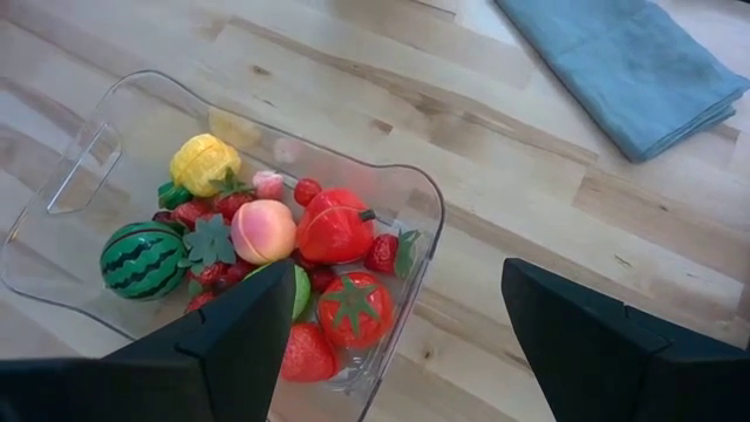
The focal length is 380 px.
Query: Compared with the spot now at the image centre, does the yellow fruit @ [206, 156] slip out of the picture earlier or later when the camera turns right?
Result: earlier
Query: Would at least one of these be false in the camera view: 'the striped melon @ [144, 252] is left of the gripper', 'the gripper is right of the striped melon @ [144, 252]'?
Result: no
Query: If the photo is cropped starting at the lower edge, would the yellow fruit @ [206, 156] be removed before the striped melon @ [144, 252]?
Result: no
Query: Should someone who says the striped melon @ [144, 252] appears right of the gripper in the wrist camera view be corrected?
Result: yes
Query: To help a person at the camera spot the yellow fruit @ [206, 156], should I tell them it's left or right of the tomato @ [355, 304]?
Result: left
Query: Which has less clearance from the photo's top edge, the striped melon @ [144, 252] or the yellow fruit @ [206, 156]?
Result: the yellow fruit
